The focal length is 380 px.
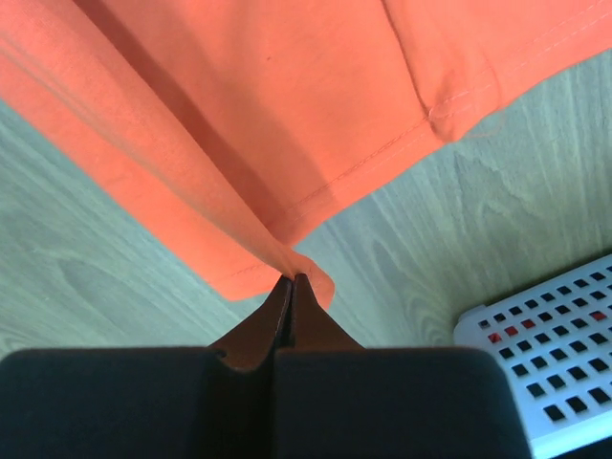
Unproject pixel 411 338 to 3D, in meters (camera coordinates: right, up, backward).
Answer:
(0.074, -0.076, -0.270)

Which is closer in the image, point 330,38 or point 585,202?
point 330,38

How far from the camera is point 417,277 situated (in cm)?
23.6

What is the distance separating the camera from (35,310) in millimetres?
207

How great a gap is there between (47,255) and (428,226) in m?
0.203

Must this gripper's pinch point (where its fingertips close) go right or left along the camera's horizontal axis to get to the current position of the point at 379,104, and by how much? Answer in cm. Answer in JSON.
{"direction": "right", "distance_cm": 3.7}

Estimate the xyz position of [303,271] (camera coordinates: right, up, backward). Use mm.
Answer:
(-2, -16, -159)

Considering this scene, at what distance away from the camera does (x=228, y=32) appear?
5.76 inches

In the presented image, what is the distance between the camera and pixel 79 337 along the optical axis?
0.732ft

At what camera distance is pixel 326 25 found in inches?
5.89

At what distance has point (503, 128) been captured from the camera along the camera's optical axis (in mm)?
187

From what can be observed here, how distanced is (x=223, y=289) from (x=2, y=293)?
11.5 cm

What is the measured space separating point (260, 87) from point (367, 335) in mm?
177

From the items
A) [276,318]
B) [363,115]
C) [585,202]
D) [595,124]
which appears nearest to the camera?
[276,318]

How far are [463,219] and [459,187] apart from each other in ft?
0.073

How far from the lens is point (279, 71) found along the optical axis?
0.515 feet

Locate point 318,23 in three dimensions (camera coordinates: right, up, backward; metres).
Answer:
(0.004, 0.083, -0.149)

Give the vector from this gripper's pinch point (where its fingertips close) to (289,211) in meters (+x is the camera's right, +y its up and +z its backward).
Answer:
(-0.004, 0.030, -0.047)

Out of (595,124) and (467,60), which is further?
(595,124)

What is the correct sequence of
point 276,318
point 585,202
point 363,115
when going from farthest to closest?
1. point 585,202
2. point 363,115
3. point 276,318

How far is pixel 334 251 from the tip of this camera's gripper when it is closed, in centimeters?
6.9

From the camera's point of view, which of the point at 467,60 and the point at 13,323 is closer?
the point at 467,60

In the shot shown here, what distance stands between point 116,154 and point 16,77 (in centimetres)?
4.2

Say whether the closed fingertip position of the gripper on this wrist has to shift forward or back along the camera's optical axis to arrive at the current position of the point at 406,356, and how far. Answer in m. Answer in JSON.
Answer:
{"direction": "back", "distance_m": 0.116}

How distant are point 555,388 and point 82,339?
0.849 ft

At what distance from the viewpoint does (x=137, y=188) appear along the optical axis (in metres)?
0.172

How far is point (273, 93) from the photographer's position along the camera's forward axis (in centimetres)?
16.2
